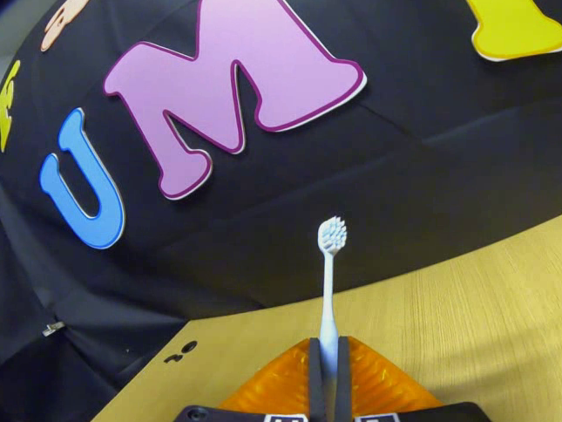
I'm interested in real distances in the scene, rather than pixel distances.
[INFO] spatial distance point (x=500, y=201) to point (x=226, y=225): 0.434 m
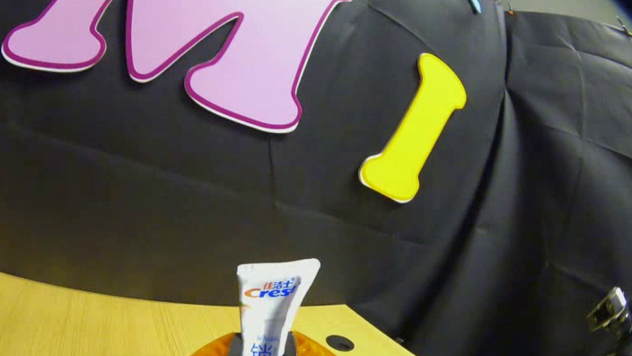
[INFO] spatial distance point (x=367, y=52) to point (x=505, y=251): 0.712 m
